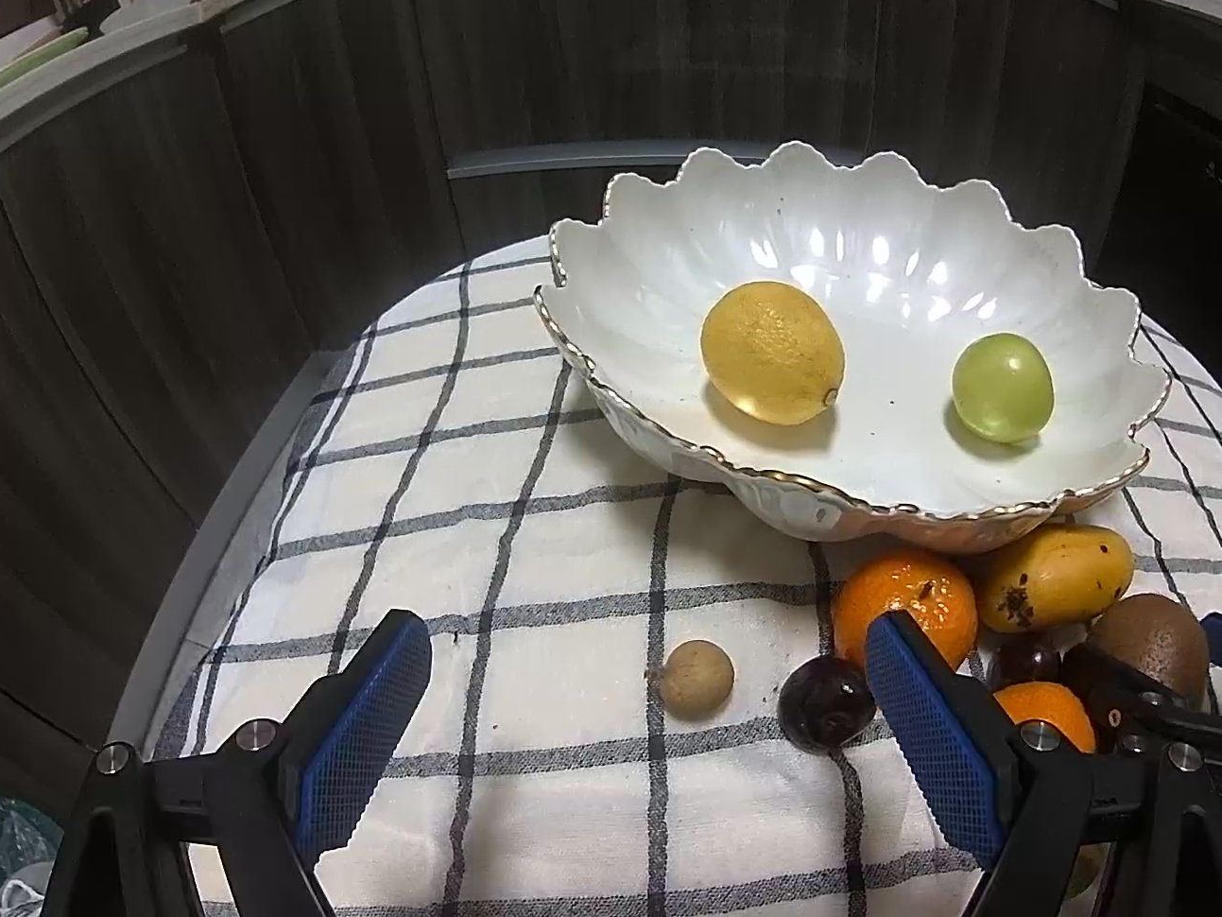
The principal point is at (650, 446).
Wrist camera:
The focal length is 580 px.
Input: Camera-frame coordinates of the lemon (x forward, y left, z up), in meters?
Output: 0.213, -0.047, 0.038
